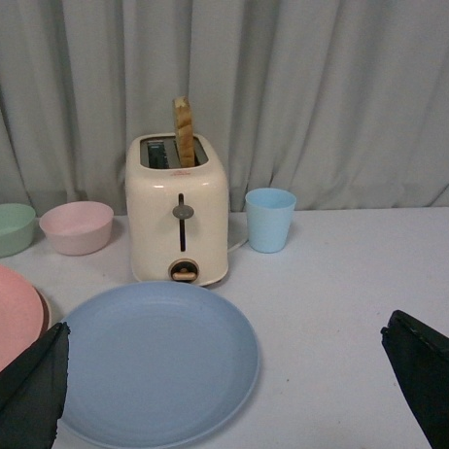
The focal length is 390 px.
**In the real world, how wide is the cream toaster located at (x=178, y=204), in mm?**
I'd put it at 125 millimeters.

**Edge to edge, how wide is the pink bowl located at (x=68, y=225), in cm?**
Approximately 11.4 centimeters.

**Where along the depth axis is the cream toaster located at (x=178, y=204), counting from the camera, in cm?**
I'd estimate 45.2 centimeters.

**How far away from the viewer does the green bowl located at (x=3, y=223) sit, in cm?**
Maybe 67.0 centimeters.

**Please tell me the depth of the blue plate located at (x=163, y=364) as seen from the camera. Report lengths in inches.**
The camera is 16.5 inches from the blue plate located at (x=163, y=364).

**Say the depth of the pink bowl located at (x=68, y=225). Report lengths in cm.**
67.3 centimeters.

